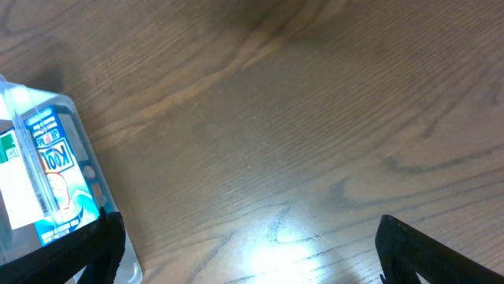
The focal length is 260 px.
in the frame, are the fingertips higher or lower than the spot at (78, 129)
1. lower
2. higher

1. lower

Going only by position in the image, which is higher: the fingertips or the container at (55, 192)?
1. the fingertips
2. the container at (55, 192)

2. the container at (55, 192)

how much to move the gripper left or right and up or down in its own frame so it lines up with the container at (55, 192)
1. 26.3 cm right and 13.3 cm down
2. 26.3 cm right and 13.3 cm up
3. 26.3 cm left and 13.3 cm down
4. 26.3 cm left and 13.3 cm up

3. 26.3 cm left and 13.3 cm down

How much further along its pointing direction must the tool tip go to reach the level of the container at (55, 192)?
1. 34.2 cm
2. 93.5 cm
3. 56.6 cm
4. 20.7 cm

4. 20.7 cm

